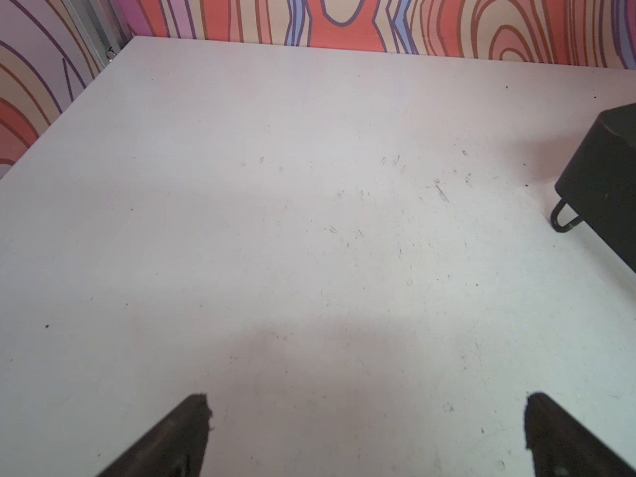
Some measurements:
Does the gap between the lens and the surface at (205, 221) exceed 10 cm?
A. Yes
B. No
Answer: A
